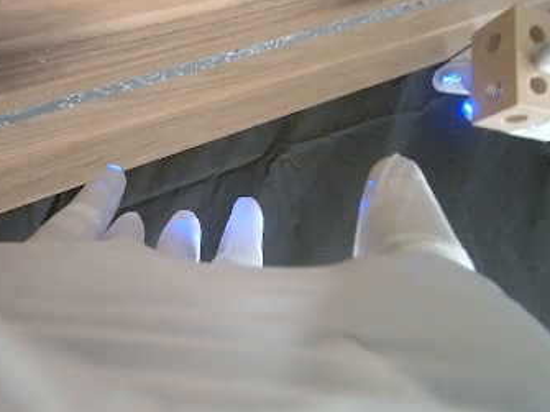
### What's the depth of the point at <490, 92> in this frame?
Approximately 0.267 m.

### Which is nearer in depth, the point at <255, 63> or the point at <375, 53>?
Looks like the point at <255, 63>.

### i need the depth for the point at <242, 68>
It's roughly 0.393 m from the lens.

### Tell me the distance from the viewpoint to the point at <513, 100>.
I'd say 0.254 m.

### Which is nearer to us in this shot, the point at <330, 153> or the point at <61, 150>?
the point at <61, 150>

